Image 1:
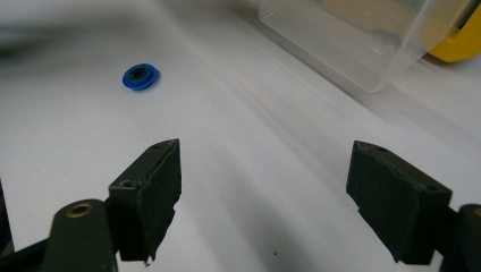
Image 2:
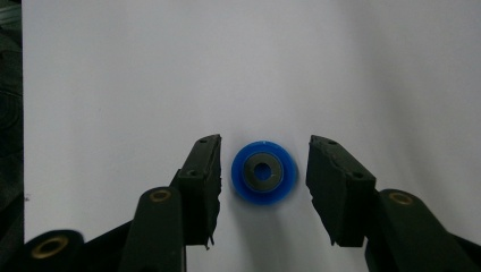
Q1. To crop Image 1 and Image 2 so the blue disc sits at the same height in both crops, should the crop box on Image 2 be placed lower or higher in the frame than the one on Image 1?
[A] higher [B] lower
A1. [B] lower

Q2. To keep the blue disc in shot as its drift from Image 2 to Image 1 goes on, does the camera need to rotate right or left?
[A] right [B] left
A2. [B] left

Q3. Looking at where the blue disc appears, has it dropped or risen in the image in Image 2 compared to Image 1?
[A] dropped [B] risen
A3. [A] dropped

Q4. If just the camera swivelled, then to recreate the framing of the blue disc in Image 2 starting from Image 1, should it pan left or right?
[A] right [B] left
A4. [B] left

